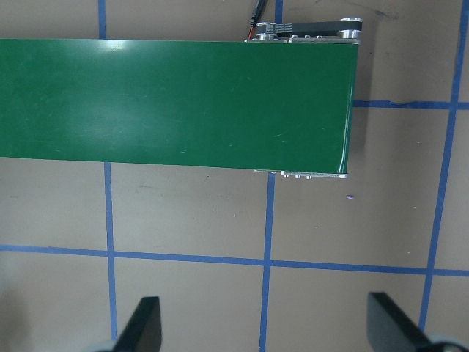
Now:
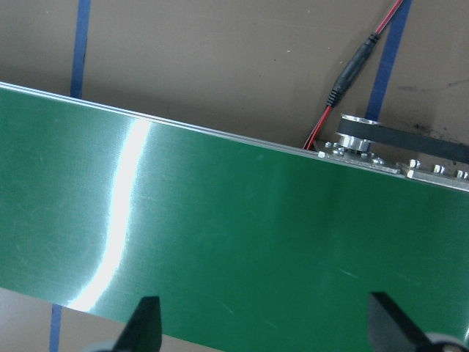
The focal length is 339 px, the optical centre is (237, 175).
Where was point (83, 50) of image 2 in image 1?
[104, 22]
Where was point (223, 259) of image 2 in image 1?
[206, 111]
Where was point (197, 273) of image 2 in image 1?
[193, 122]
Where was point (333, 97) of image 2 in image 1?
[253, 20]
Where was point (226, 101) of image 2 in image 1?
[193, 36]
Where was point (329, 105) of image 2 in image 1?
[252, 25]
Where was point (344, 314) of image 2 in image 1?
[276, 128]
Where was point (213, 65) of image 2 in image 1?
[183, 16]
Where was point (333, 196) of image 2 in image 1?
[255, 61]
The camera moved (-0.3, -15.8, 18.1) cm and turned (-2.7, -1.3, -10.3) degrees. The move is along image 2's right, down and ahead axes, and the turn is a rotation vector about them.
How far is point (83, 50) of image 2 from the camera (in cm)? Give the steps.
Match in image 1: (104, 22)
Lens distortion: small
Without the rotation = (104, 22) rotated by (2.7, 1.3, 10.3) degrees = (141, -18)
Parallax in y = -18 − 50 = -68 px
Pixels from centre = -18 − 175 = -193 px
Depth = (focal length × move down − pixels from centre × move ahead) ÷ parallax = (339 × (-15.8) − (-193) × 18.1) ÷ (-68) = (-5356.2 − (-3493.3)) ÷ (-68) = -1862.9 ÷ (-68) = 27.4 cm
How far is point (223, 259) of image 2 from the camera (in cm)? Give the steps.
Match in image 1: (206, 111)
Lens distortion: small
Without the rotation = (206, 111) rotated by (2.7, 1.3, 10.3) degrees = (227, 91)
Parallax in y = 91 − 259 = -168 px
Pixels from centre = 91 − 175 = -84 px
Depth = (focal length × move down − pixels from centre × move ahead) ÷ parallax = (339 × (-15.8) − (-84) × 18.1) ÷ (-168) = (-5356.2 − (-1520.4)) ÷ (-168) = -3835.8 ÷ (-168) = 22.8 cm
